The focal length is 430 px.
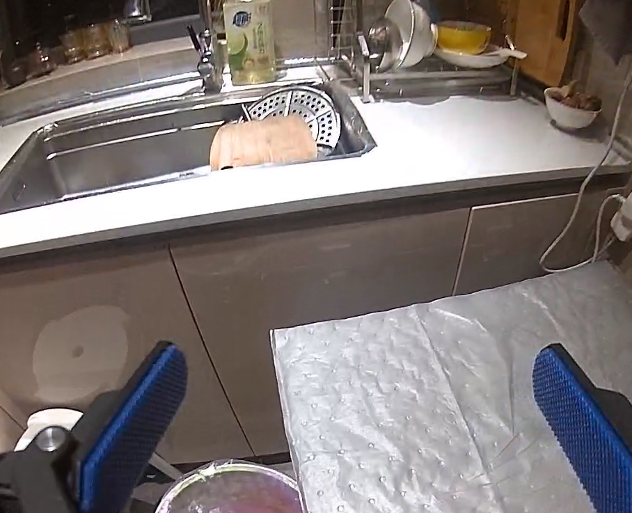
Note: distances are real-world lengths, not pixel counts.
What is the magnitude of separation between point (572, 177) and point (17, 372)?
1.111 metres

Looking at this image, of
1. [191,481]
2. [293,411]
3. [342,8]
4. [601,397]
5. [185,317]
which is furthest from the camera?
[342,8]

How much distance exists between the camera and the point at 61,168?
36.53 inches

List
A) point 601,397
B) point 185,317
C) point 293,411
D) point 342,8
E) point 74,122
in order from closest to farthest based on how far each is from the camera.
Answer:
point 601,397 < point 293,411 < point 185,317 < point 342,8 < point 74,122

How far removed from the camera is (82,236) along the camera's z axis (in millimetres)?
533

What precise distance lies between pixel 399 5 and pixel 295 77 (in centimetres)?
31.9

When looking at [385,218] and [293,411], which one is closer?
[293,411]

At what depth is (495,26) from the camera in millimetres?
840

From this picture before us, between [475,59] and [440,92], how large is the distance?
10.5cm

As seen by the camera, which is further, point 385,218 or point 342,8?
point 342,8

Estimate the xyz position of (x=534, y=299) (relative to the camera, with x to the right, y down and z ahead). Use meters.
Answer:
(0.334, 0.070, 0.596)

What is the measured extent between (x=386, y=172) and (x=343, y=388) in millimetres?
303

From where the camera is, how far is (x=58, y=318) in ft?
2.062

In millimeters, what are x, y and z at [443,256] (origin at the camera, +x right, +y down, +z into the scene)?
(205, 1, 675)

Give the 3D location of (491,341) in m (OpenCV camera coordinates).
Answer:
(0.238, 0.119, 0.545)

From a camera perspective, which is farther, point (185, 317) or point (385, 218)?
point (185, 317)

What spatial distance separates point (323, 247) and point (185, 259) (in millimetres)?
201

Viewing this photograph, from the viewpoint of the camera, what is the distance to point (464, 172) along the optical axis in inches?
23.37

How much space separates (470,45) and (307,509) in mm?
863

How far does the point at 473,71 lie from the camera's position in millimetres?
805

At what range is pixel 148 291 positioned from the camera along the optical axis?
2.052ft

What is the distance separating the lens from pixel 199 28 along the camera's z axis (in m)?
0.848

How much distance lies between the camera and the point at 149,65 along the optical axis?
0.934 meters
